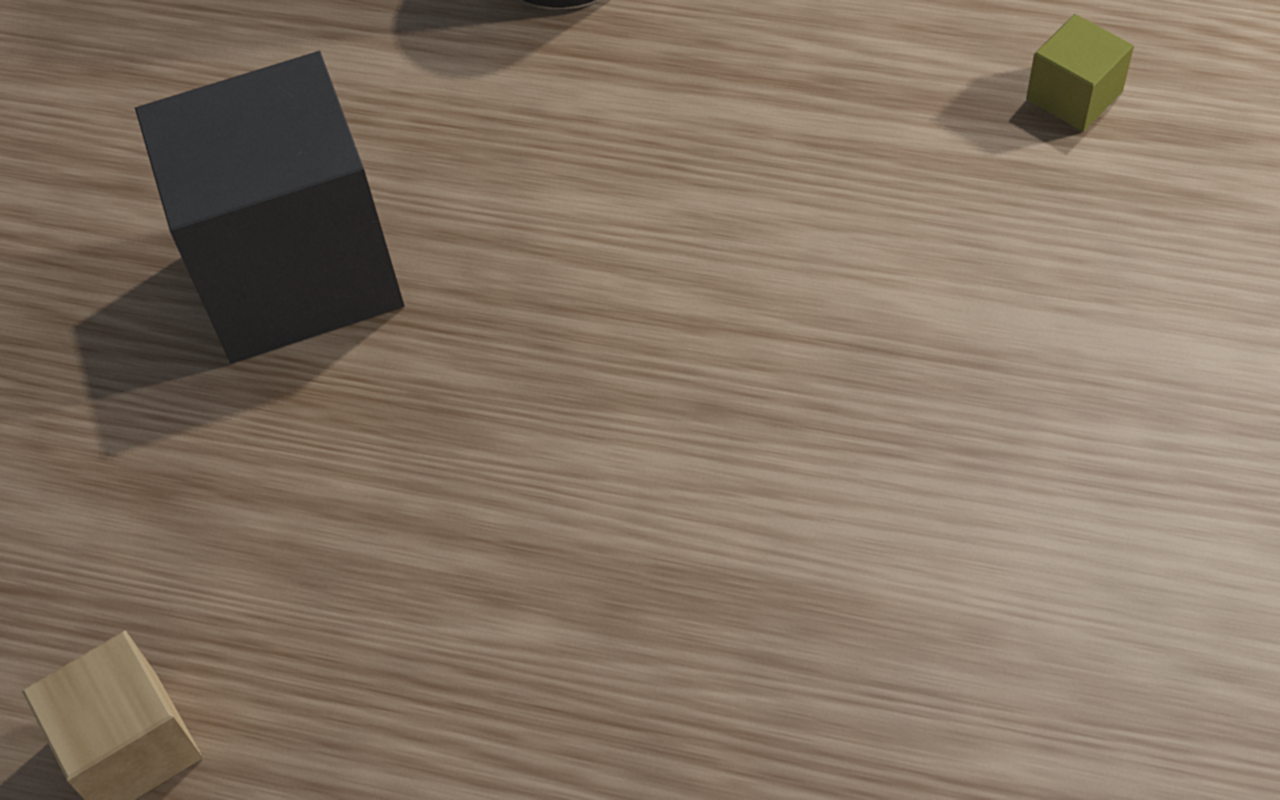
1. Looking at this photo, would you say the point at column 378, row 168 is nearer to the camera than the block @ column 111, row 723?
No
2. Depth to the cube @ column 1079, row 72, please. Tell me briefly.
Relative to the camera, the cube @ column 1079, row 72 sits at a depth of 81 cm.
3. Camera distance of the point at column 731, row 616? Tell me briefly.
The point at column 731, row 616 is at a depth of 71 cm.
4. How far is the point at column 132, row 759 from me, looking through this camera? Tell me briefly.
The point at column 132, row 759 appears at a camera distance of 66 cm.
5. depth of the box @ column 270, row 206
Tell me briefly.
The box @ column 270, row 206 lies at roughly 72 cm from the camera.
